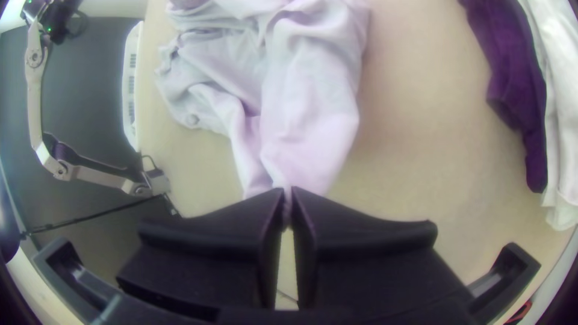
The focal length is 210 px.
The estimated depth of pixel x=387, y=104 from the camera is 19.0cm.
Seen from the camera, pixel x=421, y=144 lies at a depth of 17.6cm.
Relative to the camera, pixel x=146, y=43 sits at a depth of 54.7cm.
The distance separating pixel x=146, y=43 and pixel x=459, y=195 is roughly 88.7cm.
